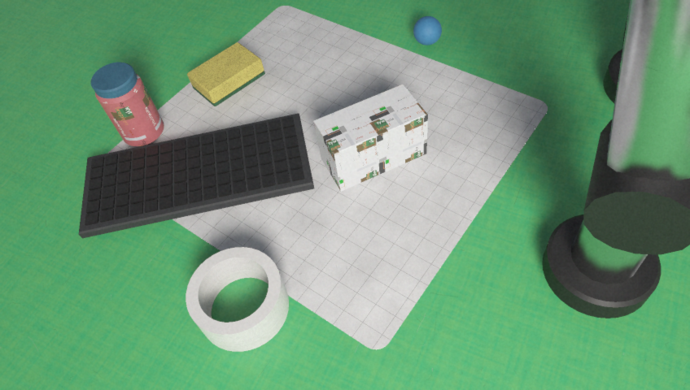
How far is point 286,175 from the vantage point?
2.337ft

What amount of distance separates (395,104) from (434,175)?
0.105m

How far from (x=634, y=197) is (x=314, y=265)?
0.349 metres

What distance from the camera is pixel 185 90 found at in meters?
0.853

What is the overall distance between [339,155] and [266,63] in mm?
293

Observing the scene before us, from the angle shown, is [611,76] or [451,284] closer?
[451,284]

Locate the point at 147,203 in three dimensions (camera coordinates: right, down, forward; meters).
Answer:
(-0.252, 0.011, 0.708)

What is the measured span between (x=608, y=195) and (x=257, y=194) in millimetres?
413

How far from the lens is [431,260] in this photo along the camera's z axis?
63.9 cm

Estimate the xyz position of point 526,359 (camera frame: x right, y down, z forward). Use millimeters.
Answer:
(185, 167, 564)

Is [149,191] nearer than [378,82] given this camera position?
Yes

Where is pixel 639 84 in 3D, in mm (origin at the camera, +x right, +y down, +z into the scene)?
(200, -75, 377)

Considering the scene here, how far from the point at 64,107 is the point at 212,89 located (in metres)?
0.250

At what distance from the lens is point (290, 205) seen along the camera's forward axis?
70.5 centimetres

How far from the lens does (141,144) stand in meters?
0.782

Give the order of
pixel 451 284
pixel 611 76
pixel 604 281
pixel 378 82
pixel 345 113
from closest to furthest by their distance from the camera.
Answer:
pixel 604 281 < pixel 451 284 < pixel 345 113 < pixel 611 76 < pixel 378 82

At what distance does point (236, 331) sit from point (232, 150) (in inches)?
10.86

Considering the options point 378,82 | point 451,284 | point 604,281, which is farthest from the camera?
point 378,82

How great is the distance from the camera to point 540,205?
2.199ft

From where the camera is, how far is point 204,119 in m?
0.811

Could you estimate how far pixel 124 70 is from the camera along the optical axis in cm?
72.3

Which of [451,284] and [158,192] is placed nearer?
[451,284]

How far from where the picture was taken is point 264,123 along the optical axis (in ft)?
2.532
